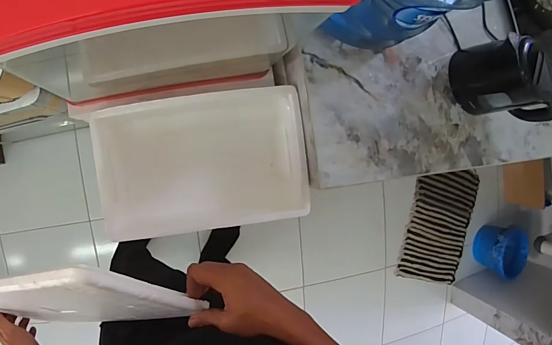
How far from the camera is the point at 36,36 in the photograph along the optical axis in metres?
0.243

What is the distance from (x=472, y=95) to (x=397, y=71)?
0.169 m

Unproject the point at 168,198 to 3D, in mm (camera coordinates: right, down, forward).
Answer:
(-224, 55, 756)

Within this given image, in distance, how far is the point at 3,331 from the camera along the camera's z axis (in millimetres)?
416

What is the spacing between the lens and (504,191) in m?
1.636

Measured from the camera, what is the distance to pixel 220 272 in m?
0.435

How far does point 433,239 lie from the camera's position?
158.5cm

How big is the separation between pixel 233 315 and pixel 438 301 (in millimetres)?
1545

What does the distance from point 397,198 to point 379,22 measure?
1.094 m

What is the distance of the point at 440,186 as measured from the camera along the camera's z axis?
5.143 feet

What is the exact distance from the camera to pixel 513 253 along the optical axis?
4.880 feet

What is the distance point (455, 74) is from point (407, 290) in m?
1.153

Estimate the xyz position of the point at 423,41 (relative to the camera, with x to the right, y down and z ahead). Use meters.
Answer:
(0.317, -0.268, 0.694)

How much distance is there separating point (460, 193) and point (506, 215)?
1.014 feet

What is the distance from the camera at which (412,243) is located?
1.559 m

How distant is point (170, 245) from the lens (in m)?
1.276

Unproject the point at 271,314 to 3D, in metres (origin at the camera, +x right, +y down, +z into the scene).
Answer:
(-0.001, 0.167, 0.421)
